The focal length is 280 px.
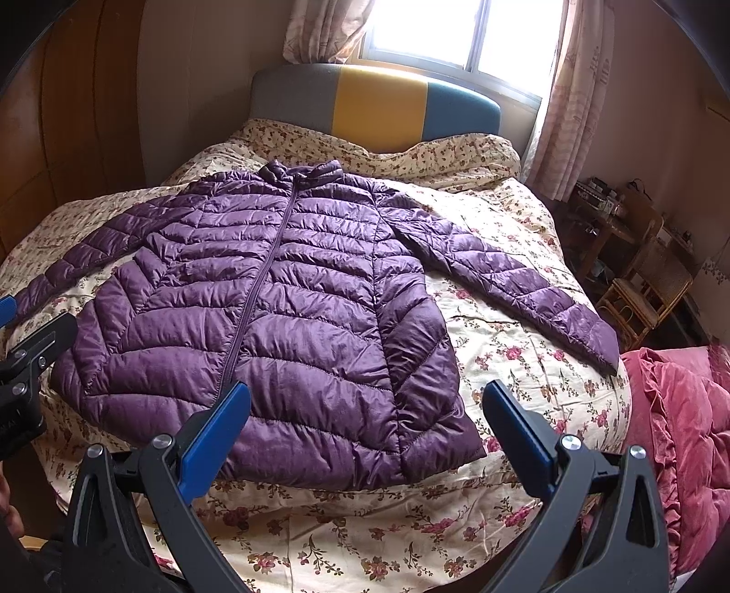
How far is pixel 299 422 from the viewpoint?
0.611ft

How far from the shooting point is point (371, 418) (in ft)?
0.639

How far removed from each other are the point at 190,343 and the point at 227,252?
15.0 centimetres

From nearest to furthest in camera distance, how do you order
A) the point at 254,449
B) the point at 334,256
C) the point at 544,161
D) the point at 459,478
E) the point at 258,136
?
the point at 254,449
the point at 459,478
the point at 334,256
the point at 258,136
the point at 544,161

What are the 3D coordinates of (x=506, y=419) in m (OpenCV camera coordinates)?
(0.053, 0.043, 0.088)

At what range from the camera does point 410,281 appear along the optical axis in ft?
1.057

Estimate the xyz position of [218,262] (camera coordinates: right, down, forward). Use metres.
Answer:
(-0.174, -0.050, 0.300)

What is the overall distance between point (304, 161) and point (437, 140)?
1.859 feet

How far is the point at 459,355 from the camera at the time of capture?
0.287 m

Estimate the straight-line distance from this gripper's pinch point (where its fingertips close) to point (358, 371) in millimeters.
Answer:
100

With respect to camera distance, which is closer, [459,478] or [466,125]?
[459,478]

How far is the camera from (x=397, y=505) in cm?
19.8

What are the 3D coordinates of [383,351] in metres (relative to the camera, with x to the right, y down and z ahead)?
(0.018, 0.043, 0.253)

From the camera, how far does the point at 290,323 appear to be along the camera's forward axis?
0.252 meters

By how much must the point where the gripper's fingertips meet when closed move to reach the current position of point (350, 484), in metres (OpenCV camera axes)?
(-0.010, 0.092, 0.040)

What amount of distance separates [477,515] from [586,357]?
266mm

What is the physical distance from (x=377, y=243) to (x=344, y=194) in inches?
6.13

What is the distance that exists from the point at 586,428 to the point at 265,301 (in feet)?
1.290

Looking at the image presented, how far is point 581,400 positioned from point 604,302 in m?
1.358

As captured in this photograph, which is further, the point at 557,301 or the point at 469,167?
the point at 469,167

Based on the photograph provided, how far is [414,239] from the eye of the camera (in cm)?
40.5

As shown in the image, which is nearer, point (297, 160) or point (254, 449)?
point (254, 449)

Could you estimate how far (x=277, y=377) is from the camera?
0.669 feet

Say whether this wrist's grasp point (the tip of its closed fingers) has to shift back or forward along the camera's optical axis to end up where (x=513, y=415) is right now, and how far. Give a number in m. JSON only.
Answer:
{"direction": "back", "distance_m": 0.045}

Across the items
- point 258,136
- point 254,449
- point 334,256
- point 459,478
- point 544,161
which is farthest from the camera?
point 544,161

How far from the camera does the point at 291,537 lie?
0.162 meters

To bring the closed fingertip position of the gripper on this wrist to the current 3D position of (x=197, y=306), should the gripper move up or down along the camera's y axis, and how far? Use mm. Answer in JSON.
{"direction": "up", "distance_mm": 34}
